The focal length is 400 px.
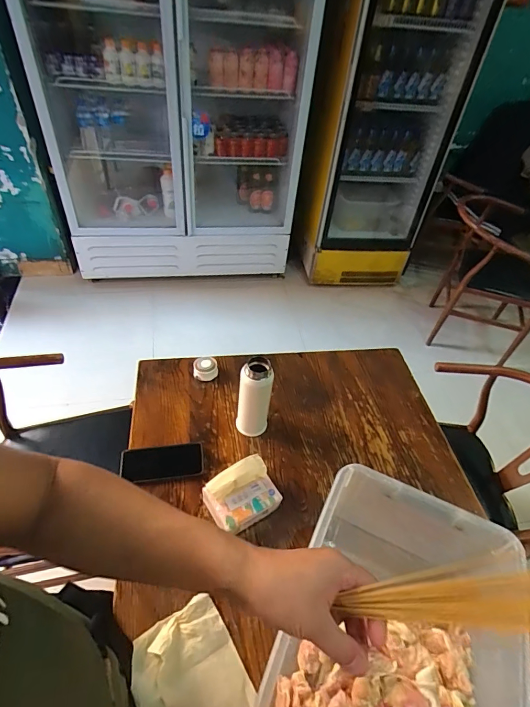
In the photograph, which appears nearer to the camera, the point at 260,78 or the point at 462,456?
the point at 462,456

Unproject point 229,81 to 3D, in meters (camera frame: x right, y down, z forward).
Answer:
(-0.203, -1.536, 2.248)

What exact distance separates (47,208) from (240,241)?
960mm

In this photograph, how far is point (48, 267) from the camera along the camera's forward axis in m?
2.17

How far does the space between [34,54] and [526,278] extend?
2.19 m

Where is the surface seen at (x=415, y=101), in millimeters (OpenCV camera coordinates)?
(811, -1359, 2146)

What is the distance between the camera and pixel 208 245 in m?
2.14

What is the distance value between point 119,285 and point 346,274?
1.30 meters

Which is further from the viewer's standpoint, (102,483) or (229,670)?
(229,670)

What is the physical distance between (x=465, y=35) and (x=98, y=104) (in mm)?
1868

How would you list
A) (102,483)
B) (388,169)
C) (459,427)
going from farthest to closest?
1. (388,169)
2. (459,427)
3. (102,483)

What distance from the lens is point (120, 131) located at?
1995 millimetres

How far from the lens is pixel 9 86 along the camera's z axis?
1.61m

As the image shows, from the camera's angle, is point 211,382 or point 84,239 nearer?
point 211,382

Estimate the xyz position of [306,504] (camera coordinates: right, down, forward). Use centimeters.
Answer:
(8.1, 29.5, 77.9)

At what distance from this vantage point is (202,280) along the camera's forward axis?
228.3 cm

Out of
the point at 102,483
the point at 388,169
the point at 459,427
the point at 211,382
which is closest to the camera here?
the point at 102,483

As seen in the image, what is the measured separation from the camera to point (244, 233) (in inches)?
84.73

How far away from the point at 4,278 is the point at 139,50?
134.6 cm

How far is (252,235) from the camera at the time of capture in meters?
2.17

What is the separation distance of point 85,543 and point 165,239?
1.91 metres

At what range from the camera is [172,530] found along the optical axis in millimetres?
375

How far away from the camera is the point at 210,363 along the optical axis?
97.9cm
